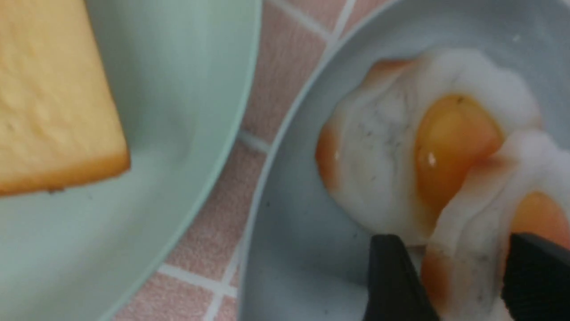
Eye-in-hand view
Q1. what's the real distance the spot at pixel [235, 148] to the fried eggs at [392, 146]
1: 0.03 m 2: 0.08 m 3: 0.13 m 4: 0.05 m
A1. 4

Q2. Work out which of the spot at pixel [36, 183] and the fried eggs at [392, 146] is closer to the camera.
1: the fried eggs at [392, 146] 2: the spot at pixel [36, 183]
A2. 2

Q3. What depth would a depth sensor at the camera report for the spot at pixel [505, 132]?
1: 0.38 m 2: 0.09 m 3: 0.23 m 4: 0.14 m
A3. 4

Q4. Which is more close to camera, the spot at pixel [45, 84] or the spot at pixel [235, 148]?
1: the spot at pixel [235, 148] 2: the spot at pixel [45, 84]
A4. 2

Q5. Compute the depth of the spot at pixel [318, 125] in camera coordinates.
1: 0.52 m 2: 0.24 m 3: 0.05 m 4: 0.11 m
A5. 4

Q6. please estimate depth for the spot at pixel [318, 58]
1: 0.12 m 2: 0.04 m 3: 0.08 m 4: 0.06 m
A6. 1

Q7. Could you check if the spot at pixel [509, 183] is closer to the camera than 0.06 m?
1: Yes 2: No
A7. 2

